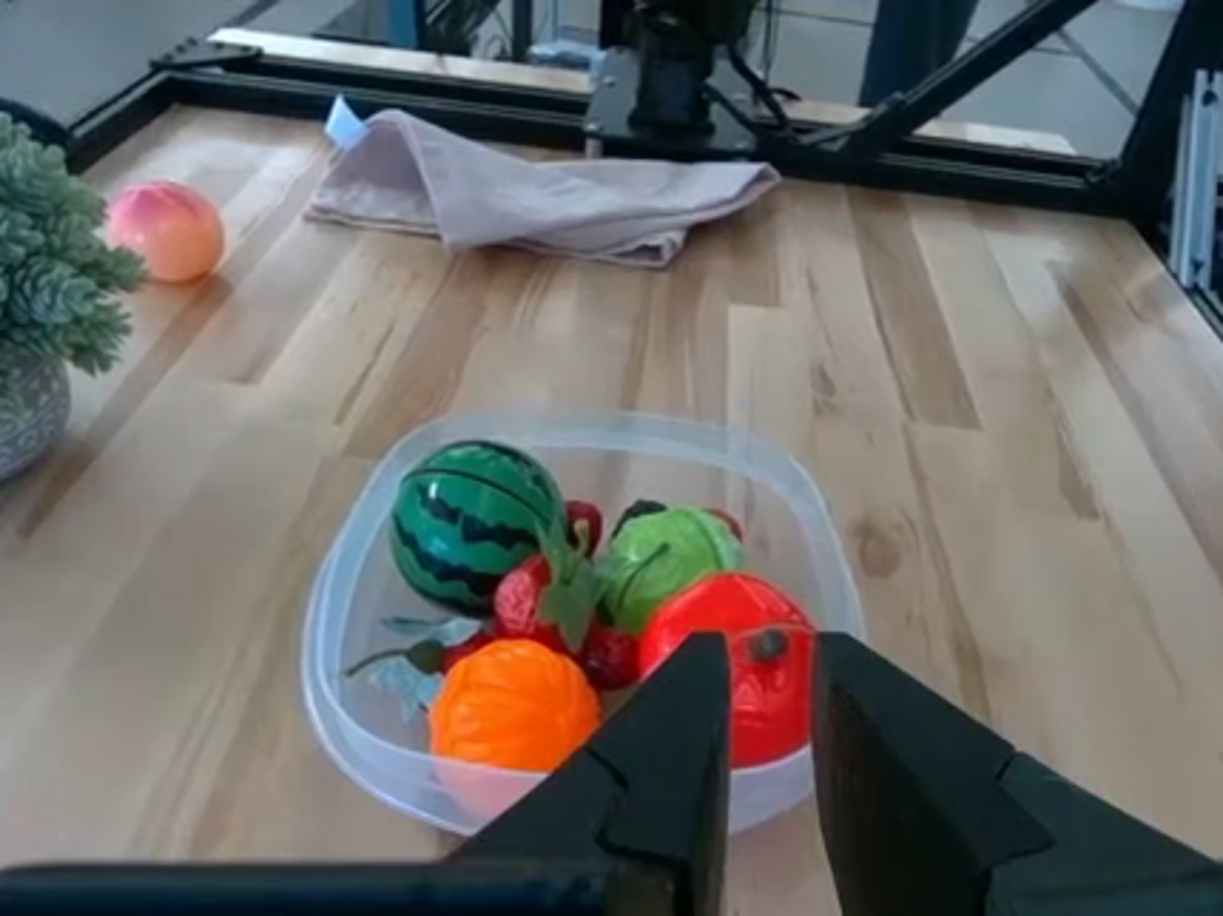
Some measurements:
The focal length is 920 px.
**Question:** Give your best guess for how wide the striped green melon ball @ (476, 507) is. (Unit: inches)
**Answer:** Around 2.3 inches.

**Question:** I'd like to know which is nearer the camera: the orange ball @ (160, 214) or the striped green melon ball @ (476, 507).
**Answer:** The striped green melon ball.

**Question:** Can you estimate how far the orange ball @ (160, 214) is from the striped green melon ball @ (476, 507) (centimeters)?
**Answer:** Around 31.5 centimeters.

